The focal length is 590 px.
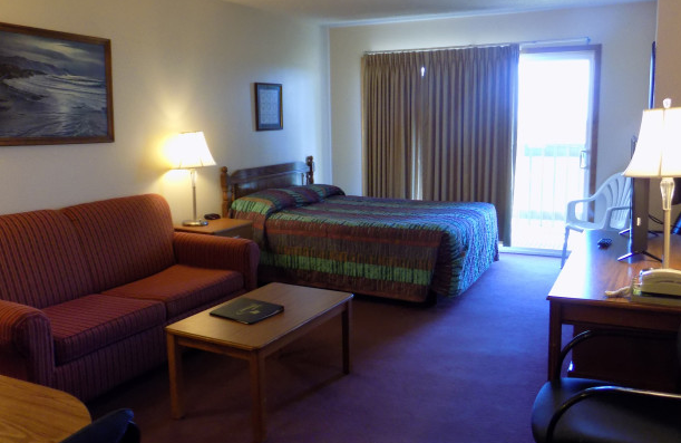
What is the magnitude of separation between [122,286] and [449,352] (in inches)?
81.6

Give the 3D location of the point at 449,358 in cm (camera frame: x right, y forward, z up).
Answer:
(65, 350, -82)

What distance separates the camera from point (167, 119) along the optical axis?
14.7 feet

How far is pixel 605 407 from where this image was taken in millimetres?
1961

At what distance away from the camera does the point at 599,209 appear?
5659mm

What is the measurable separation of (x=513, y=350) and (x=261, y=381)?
174 centimetres

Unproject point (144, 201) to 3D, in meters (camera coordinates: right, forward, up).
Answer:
(-1.35, 4.07, 0.14)

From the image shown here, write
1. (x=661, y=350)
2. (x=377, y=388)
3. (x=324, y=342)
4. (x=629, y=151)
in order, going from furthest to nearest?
(x=629, y=151)
(x=324, y=342)
(x=377, y=388)
(x=661, y=350)

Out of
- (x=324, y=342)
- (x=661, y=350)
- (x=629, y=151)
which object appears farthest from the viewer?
(x=629, y=151)

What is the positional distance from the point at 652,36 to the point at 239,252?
4.25m

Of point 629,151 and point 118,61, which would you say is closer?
point 118,61

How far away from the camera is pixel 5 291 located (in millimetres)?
3048

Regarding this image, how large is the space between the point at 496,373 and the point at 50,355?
2275 mm

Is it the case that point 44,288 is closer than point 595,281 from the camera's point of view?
No

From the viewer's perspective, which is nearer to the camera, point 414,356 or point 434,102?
point 414,356

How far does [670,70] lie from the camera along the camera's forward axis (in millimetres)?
3830

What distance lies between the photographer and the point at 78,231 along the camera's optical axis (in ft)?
11.6

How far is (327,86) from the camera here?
22.0 feet

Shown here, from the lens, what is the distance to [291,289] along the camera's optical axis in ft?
11.1

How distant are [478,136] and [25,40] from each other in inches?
162

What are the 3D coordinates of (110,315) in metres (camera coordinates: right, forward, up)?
(-1.17, 3.02, -0.48)

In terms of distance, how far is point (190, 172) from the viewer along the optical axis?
15.5 ft

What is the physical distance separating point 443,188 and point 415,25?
5.77 feet
